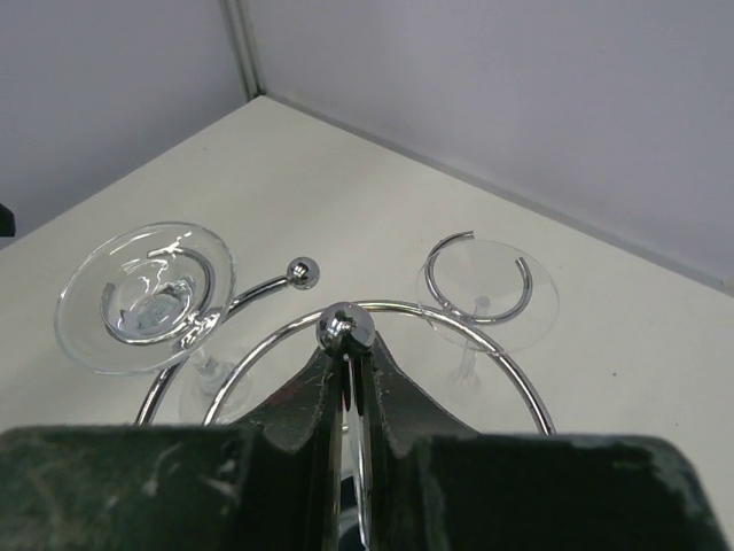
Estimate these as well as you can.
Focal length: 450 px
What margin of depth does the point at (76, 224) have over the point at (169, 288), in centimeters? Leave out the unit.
40.1
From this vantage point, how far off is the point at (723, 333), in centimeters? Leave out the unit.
44.6
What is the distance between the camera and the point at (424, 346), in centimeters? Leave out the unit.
45.0
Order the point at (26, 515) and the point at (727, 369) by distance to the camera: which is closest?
point at (26, 515)
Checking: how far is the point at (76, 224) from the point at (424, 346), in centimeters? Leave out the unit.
47.7
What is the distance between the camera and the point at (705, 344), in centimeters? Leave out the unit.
43.9
